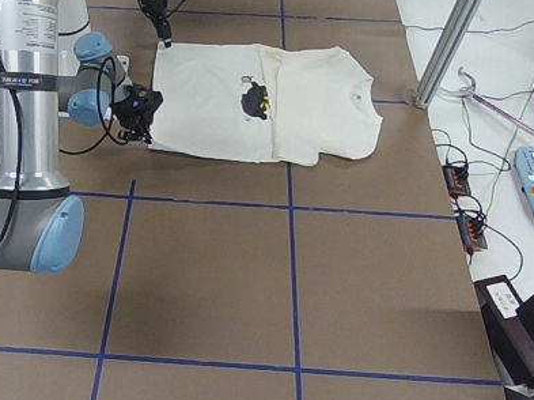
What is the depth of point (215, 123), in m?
1.42
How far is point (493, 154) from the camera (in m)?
1.49
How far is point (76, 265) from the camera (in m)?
1.15
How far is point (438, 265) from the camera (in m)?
1.15
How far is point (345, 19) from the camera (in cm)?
169.5
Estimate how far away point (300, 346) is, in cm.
103.8
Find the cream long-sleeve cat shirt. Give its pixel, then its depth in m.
(230, 102), 1.453 m
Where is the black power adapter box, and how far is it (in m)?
(502, 294), 1.146 m
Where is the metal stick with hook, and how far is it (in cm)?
(470, 91), 163.2 cm
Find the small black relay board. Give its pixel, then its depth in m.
(457, 177), 1.382 m
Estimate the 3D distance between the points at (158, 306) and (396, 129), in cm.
83.2
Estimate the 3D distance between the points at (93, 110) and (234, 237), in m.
0.44
